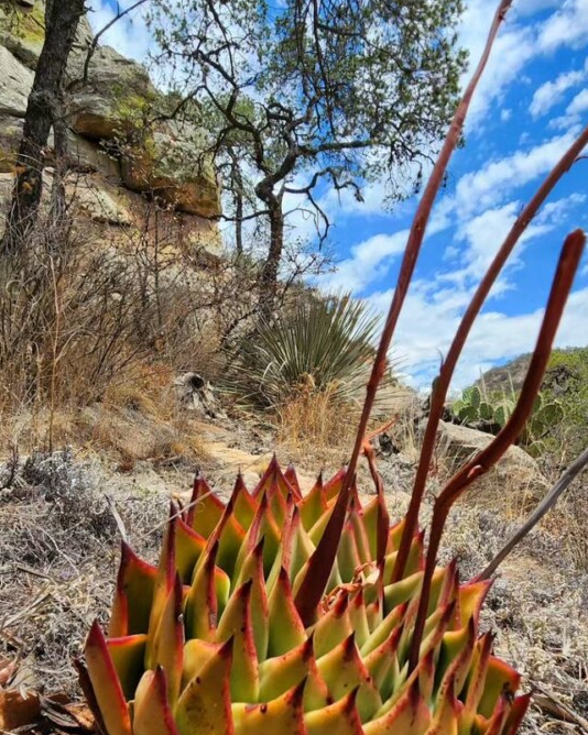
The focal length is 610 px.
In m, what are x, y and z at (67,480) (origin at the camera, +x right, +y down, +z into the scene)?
(-0.81, 0.41, 2.15)

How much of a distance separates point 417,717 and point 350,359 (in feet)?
21.5

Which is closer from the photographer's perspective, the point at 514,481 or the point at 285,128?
the point at 514,481

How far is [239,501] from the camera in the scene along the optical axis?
100cm

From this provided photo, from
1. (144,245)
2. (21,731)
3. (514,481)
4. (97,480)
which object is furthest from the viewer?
(144,245)

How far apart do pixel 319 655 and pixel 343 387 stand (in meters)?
6.09

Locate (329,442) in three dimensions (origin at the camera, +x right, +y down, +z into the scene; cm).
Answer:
(34, 73, 567)

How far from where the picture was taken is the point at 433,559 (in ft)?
2.09

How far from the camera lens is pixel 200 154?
10873mm

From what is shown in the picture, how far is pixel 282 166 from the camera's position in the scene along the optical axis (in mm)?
10921

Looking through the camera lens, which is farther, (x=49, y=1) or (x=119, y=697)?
(x=49, y=1)

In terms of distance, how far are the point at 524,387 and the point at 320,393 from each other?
18.9 feet

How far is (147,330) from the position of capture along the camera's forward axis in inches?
219

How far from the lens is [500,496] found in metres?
4.54

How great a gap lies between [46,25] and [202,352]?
152 inches

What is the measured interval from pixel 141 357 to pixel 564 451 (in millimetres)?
3620

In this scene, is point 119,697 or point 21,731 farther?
point 21,731

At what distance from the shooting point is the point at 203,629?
784 millimetres

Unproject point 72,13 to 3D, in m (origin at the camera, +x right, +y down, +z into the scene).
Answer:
(-2.29, -3.60, 6.82)

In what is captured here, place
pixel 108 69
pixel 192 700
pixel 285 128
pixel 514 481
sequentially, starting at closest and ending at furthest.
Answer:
pixel 192 700 → pixel 514 481 → pixel 285 128 → pixel 108 69

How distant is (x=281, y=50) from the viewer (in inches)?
369

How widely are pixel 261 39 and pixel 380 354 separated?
10.6 m

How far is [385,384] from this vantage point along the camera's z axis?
24.2ft
